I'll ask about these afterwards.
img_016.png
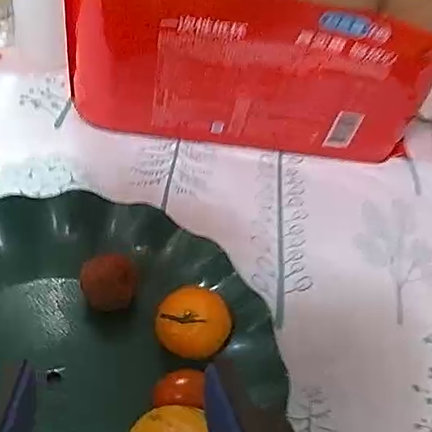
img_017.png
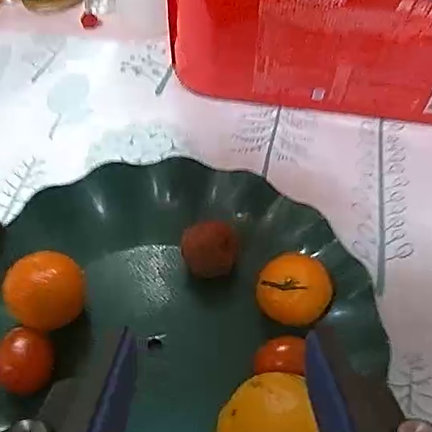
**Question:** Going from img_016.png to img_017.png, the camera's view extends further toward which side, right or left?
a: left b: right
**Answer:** a

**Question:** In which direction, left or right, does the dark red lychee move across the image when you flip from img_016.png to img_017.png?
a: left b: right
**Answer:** b

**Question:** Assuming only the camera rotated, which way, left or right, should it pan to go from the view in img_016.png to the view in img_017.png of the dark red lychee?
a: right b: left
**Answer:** b

